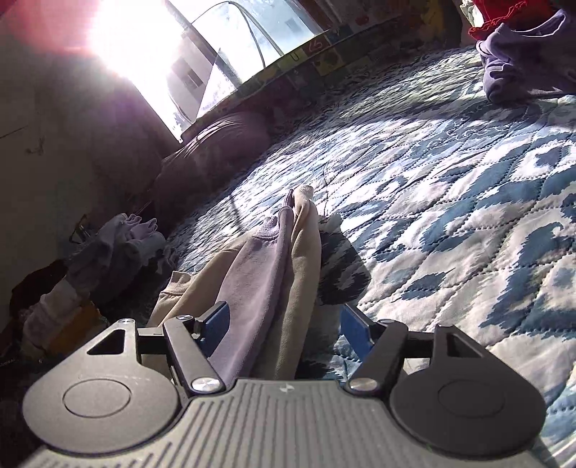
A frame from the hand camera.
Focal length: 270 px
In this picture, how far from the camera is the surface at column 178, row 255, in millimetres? 672 mm, roughly.
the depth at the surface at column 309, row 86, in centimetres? It's about 146.4 cm away.
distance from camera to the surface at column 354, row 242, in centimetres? 23.5 cm from the camera.
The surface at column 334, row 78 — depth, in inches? 55.8 in or so.
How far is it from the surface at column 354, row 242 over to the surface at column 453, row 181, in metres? Straight line: 0.112 m.
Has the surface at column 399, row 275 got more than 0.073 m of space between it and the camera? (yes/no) yes
